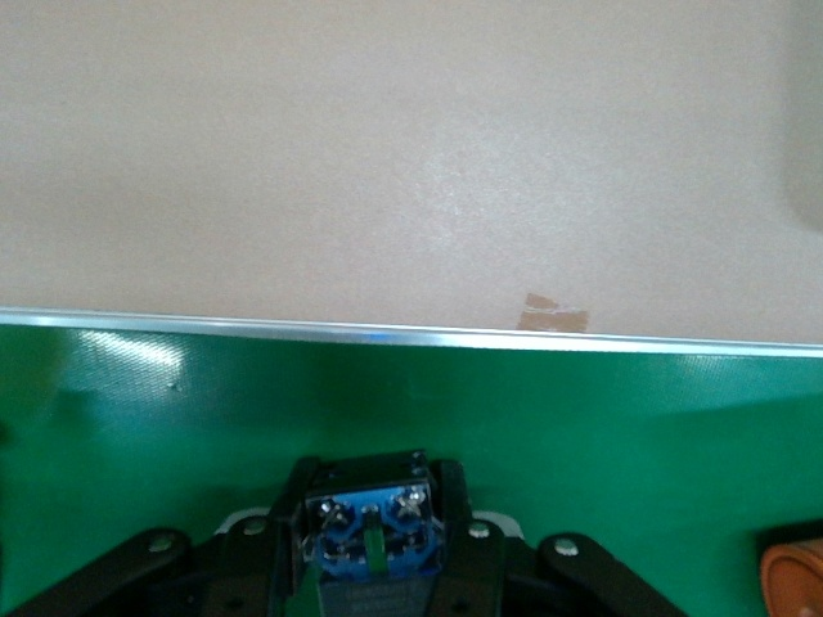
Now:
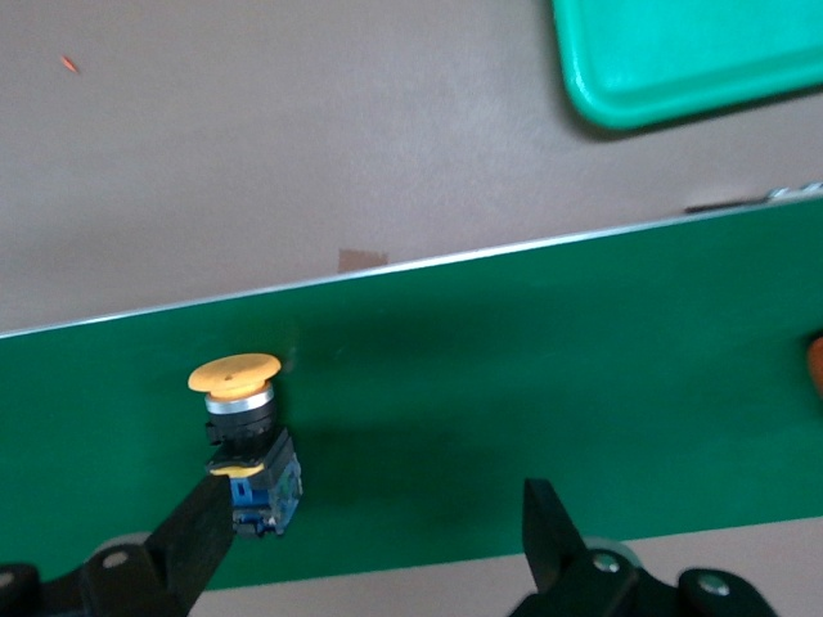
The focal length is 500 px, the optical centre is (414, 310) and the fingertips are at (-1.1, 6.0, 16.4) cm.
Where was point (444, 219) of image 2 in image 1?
[669, 284]
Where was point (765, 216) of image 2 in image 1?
out of view
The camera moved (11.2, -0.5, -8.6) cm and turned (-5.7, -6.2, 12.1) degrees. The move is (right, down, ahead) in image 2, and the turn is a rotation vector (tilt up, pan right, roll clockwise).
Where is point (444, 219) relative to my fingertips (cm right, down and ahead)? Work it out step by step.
Match in image 1: (669, 284)
Lens distortion: small
With the camera's turn undone = (669, 284) rotated by (5.7, 6.2, -12.1) degrees = (728, 167)
Shift in x = 728 − 444 = 284 px
Pixels from centre = 728 − 414 = 314 px
Depth = (focal length × move right − pixels from centre × move ahead) ÷ shift = (500 × 11.2 − 314 × (-8.6)) ÷ 284 = (5600 − (-2700.4)) ÷ 284 = 8300.4 ÷ 284 = 29.2 cm
Right of the camera = (x − centre x) × depth ÷ focal length = (444 − 414) × 29.2 ÷ 500 = 1.8 cm
Down from the camera = (y − centre y) × depth ÷ focal length = (219 − 310) × 29.2 ÷ 500 = -5.3 cm
From the fingertips = (right, down, depth) − fingertips = (1.8, -5.3, 29.2) − (-1.1, 6.0, 16.4) = (2.9, -11.3, 12.8) cm
Between the fingers? no
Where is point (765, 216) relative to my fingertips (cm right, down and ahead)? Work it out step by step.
Match in image 1: out of view, so can't triangulate
Depth by eye ≈ 21.2 cm
Right of the camera ≈ 15.1 cm
Down from the camera ≈ -4.0 cm
From the fingertips = (right, down, depth) − fingertips = (15.1, -4.0, 21.2) − (-1.1, 6.0, 16.4) = (16.2, -10.0, 4.8) cm
Between the fingers? no
